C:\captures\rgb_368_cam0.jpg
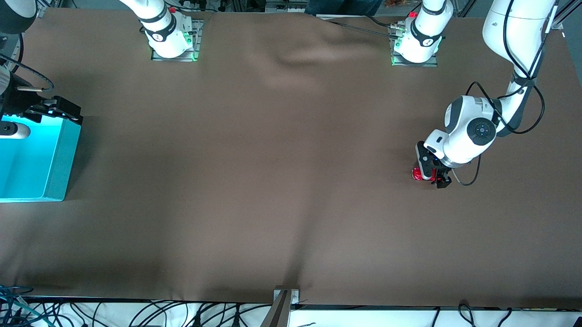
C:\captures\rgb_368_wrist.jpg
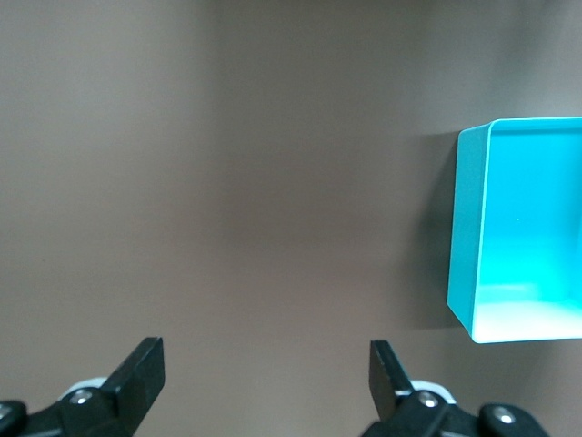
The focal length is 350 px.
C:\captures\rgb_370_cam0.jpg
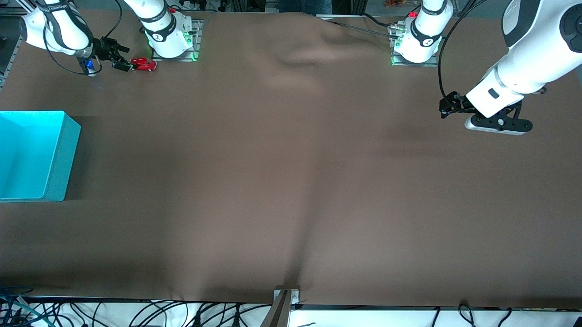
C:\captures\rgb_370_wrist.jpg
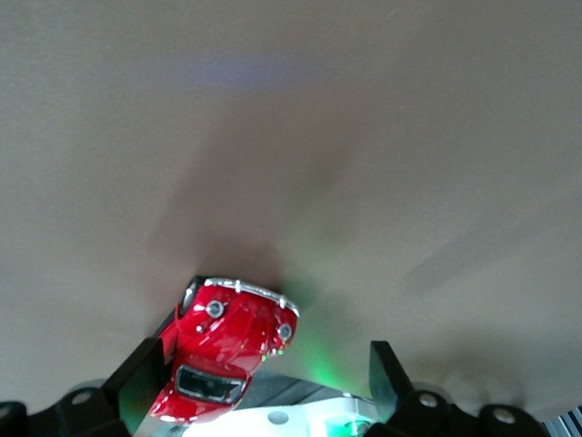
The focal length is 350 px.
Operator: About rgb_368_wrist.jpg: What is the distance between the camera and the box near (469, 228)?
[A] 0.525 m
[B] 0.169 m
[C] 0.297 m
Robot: [A]
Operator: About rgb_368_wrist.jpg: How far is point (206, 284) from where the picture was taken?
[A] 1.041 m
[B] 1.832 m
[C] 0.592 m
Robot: [C]
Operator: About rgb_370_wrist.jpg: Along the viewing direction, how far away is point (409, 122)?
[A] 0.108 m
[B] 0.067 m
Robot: [A]
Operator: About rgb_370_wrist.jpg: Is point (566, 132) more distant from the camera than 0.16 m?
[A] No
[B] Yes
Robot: [A]
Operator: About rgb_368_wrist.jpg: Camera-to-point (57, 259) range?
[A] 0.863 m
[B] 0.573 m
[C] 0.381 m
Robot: [B]
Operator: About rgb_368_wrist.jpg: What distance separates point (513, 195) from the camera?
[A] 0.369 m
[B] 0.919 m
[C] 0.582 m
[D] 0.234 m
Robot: [C]
